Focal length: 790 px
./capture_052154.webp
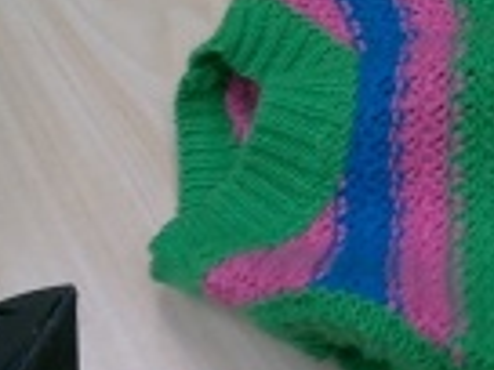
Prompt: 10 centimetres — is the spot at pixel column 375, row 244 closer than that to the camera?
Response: Nope.

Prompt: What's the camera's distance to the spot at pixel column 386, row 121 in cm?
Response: 18.5

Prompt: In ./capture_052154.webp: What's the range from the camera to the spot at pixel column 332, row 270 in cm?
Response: 17.4

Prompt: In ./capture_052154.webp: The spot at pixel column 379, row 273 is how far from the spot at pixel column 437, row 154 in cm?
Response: 3.2

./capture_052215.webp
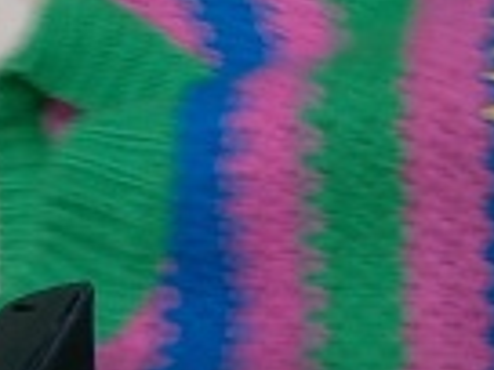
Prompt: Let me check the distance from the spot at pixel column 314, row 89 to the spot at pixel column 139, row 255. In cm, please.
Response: 4.2

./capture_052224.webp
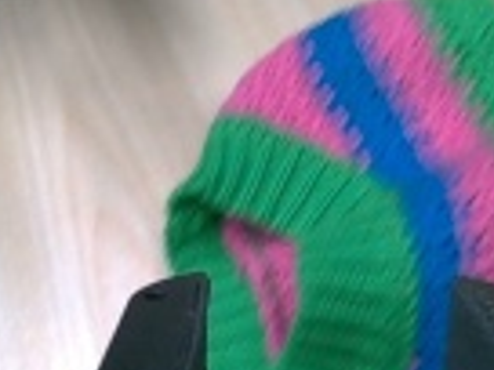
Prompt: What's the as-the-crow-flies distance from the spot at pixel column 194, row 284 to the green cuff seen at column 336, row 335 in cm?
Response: 6.0

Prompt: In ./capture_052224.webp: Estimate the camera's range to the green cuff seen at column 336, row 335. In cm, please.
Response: 15.2

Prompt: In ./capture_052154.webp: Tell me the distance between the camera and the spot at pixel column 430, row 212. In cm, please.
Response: 17.8

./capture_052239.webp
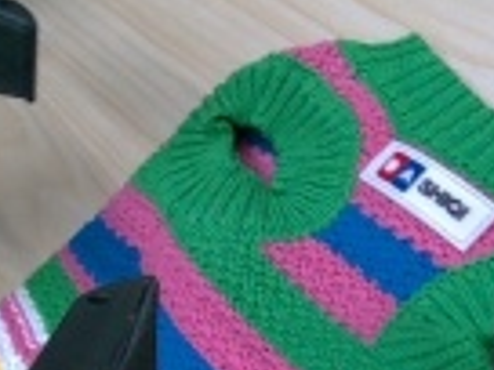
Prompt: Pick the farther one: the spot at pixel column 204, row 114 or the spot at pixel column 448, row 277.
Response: spot at pixel column 204, row 114

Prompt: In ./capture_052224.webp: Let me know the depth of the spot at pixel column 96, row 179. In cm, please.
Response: 23.3

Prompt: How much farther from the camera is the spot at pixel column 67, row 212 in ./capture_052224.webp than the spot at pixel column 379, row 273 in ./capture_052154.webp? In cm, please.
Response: 6.0

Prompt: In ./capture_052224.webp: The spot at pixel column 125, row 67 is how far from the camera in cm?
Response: 25.4

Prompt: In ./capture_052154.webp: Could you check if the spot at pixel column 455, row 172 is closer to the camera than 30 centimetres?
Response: Yep.

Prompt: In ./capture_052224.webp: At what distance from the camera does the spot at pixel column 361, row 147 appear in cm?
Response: 18.0

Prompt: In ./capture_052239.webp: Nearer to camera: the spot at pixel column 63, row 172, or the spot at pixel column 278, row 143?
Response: spot at pixel column 278, row 143

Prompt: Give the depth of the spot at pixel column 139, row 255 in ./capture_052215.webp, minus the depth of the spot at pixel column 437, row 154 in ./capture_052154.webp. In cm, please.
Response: -4.1

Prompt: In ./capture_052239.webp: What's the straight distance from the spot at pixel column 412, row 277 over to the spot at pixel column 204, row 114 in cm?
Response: 8.2

